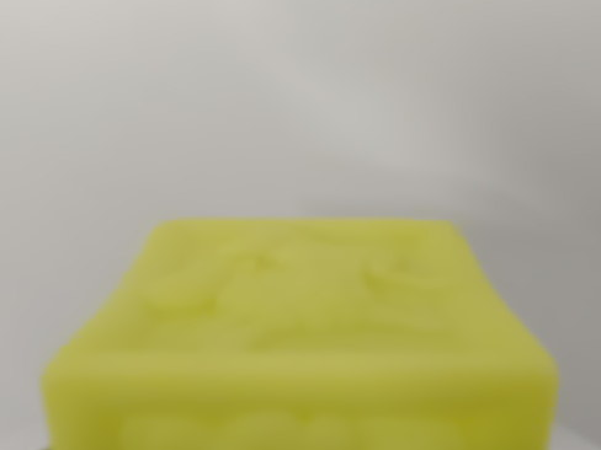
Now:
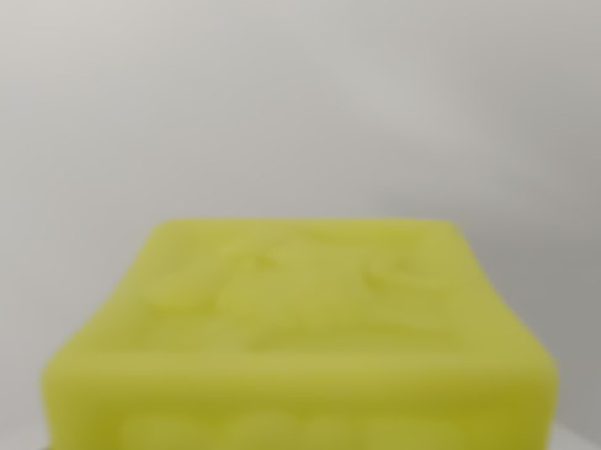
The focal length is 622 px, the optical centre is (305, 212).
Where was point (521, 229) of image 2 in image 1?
[579, 279]
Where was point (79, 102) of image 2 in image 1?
[18, 121]
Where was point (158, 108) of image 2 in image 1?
[119, 129]
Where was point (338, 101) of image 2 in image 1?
[348, 120]
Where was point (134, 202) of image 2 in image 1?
[91, 246]
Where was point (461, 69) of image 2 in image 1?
[506, 79]
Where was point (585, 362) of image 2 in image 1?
out of view
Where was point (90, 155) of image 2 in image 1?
[34, 188]
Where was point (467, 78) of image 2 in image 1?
[514, 90]
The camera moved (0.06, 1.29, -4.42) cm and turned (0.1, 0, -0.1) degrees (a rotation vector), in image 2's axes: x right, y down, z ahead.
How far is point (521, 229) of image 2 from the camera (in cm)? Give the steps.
Match in image 1: (579, 279)
Lens distortion: small
With the camera's turn undone = (579, 279) rotated by (-0.1, 0, 0.1) degrees = (579, 281)
Disparity in x = 579 - 521 = 58 px
Pixels from centre = 579 - 305 = 274 px
Depth = (focal length · move right - pixels from centre · move ahead) / disparity = (622 · 0.06 - 274 · (-4.42)) / 58 = (37.32 - (-1211.08)) / 58 = 1248.4 / 58 = 21.5 cm
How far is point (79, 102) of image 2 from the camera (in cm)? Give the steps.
Match in image 1: (18, 121)
Lens distortion: small
With the camera's turn undone = (18, 121) rotated by (-0.1, 0, 0.1) degrees = (18, 122)
Disparity in x = 18 - 79 = -61 px
Pixels from centre = 18 - 305 = -287 px
Depth = (focal length · move right - pixels from centre · move ahead) / disparity = (622 · 0.06 - (-287) · (-4.42)) / (-61) = (37.32 - 1268.54) / (-61) = -1231.22 / (-61) = 20.2 cm
